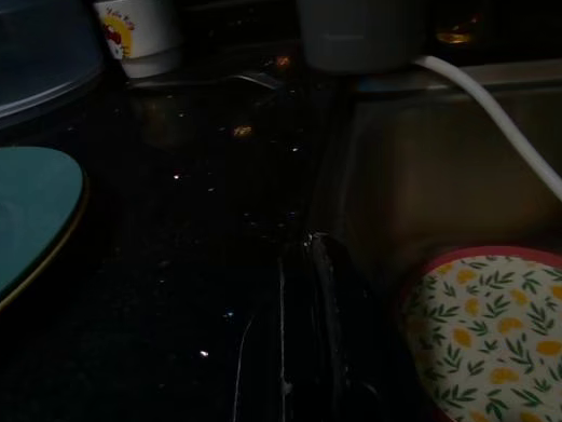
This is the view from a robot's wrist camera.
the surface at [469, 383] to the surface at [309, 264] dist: 323 millimeters
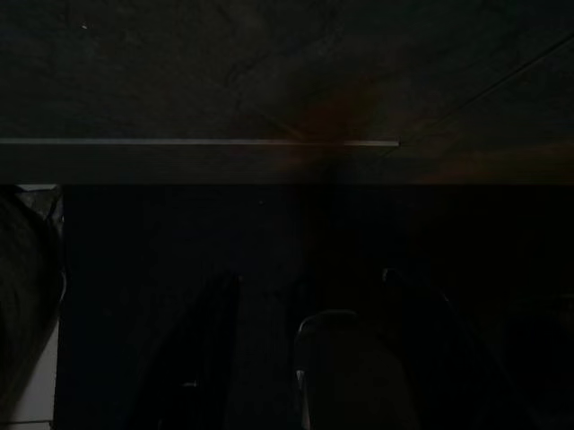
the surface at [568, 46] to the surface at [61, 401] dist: 760 millimeters
